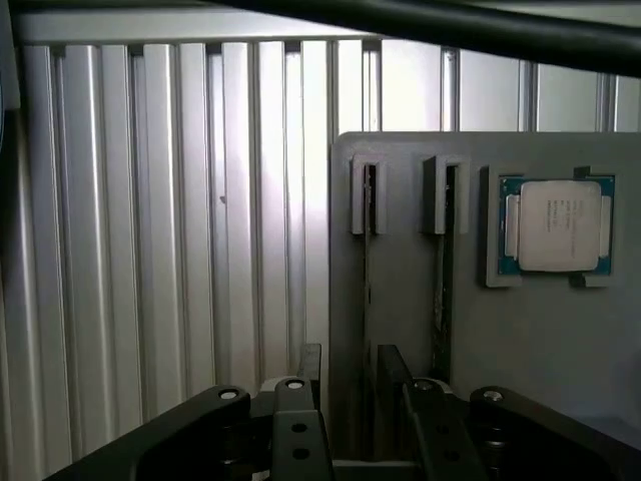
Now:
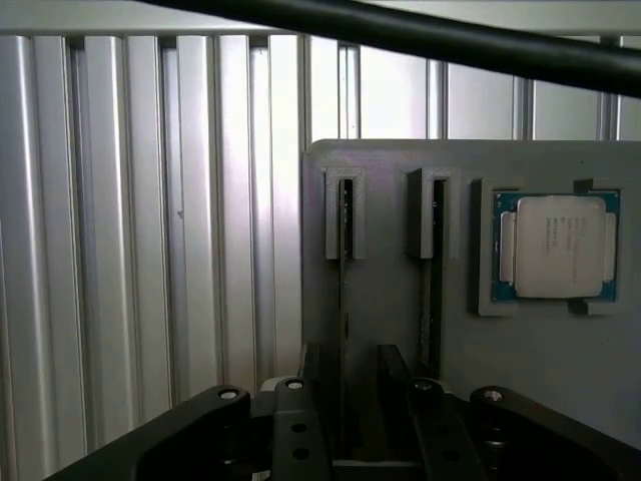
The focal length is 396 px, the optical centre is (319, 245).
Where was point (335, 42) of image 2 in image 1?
[359, 44]
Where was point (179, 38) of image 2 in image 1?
[224, 45]
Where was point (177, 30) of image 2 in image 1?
[222, 38]
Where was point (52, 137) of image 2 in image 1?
[115, 132]
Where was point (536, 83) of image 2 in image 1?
[540, 81]
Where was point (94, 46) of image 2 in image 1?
[151, 53]
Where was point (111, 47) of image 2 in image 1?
[166, 54]
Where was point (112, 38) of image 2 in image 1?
[167, 46]
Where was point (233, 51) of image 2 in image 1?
[271, 56]
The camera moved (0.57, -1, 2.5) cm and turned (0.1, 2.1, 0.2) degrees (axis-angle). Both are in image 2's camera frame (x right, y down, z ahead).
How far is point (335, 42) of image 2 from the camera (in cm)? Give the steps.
Same point in image 1: (359, 44)
Lens distortion: small
With the camera's turn undone = (359, 44) rotated by (-0.1, -2.1, -0.2) degrees = (344, 45)
Disparity in x = 344 - 335 = 9 px, too small to triangulate
Depth ~ 17.7 cm
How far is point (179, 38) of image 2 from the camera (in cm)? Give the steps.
Same point in image 1: (224, 45)
Lens distortion: small
With the camera's turn undone = (224, 45) rotated by (-0.1, -2.1, -0.2) degrees = (208, 44)
Disparity in x = 208 - 179 = 29 px
Pixels from centre = 208 - 319 = -111 px
Depth = (focal length * move right - pixels from centre * move ahead) / disparity = (396 * 0.57 - (-111) * 2.5) / 29 = (225.72 - (-277.5)) / 29 = 503.22 / 29 = 17.4 cm
